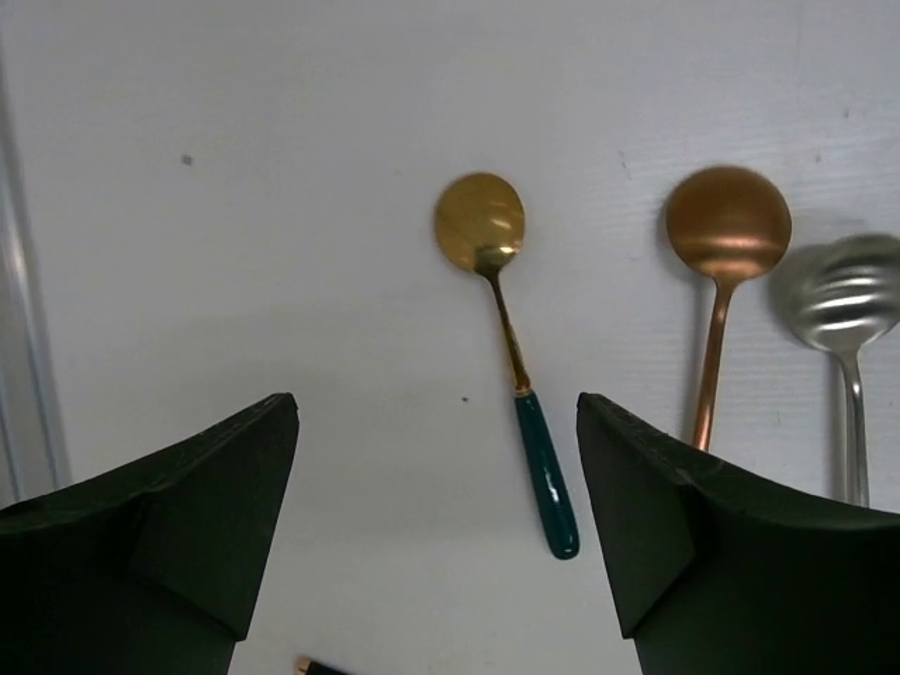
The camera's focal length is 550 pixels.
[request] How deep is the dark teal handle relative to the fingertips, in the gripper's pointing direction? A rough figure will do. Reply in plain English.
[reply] Only counting the approach direction, the dark teal handle is forward of the fingertip plane by 21 millimetres.
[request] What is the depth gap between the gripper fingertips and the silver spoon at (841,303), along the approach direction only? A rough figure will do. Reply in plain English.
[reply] Depth-wise, along the approach, the silver spoon at (841,303) lies in front of the fingers by 66 millimetres.
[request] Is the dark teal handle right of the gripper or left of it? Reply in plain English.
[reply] Aligning the TCP with the dark teal handle requires a shift to the right.
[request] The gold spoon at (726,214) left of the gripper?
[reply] No.
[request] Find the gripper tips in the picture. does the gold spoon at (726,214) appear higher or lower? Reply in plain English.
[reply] The gold spoon at (726,214) is higher in the picture.
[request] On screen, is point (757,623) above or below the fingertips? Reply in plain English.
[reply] Point (757,623) appears below the fingertips in the image.
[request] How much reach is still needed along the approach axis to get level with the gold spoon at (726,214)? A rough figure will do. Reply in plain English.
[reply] To be level with the gold spoon at (726,214), the gripper must still advance 98 millimetres.
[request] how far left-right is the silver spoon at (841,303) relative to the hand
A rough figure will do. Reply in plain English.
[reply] The lateral offset of the silver spoon at (841,303) from the gripper fingertips is 158 millimetres right.
